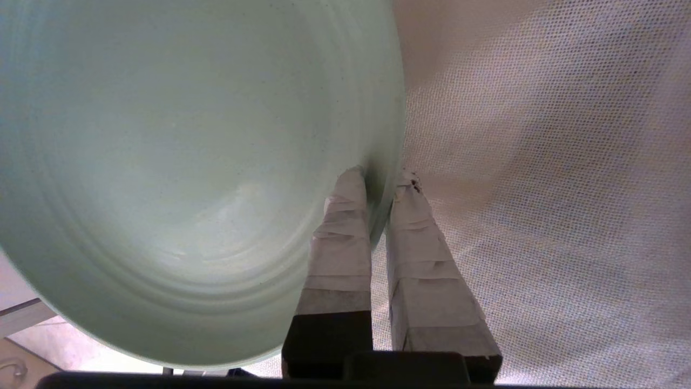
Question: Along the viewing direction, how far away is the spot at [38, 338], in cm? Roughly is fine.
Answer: 98 cm

